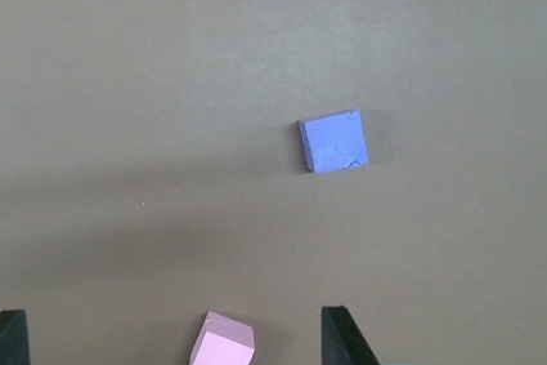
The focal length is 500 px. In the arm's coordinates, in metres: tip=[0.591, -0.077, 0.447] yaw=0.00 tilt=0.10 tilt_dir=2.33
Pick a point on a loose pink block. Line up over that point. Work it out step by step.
Loose pink block: at (222, 351)
Where the gripper would land: (221, 163)
Offset right in the picture ≈ -0.001 m
Offset up in the picture ≈ -0.207 m
Picture right, in the arm's axes = (cos(yaw), sin(yaw)) = (cos(0.00), sin(0.00)) = (1.000, 0.000)
Picture up, in the arm's axes = (-sin(yaw), cos(yaw)) = (0.000, 1.000)
Move = offset right × picture right + offset up × picture up = -0.001 × (1.000, 0.000) + (-0.207) × (0.000, 1.000) = (-0.001, -0.207) m
Target = tip + move = (0.591, -0.077) + (-0.001, -0.207) = (0.590, -0.284) m
Distance to move = √((-0.001)² + (-0.207)²) = 0.207 m
Lined up before the move (within 0.02 m)? 0.207 ≥ 0.02, so no
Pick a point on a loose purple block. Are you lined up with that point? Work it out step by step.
Loose purple block: at (335, 141)
Where the gripper would land: (221, 163)
Offset right in the picture ≈ 0.127 m
Offset up in the picture ≈ 0.031 m
Picture right, in the arm's axes = (cos(yaw), sin(yaw)) = (cos(0.00), sin(0.00)) = (1.000, 0.000)
Picture up, in the arm's axes = (-sin(yaw), cos(yaw)) = (0.000, 1.000)
Move = offset right × picture right + offset up × picture up = 0.127 × (1.000, 0.000) + 0.031 × (0.000, 1.000) = (0.127, 0.031) m
Target = tip + move = (0.591, -0.077) + (0.127, 0.031) = (0.718, -0.046) m
Distance to move = √(0.127² + 0.031²) = 0.131 m
Lined up (within 0.02 m)? 0.131 ≥ 0.02, so no
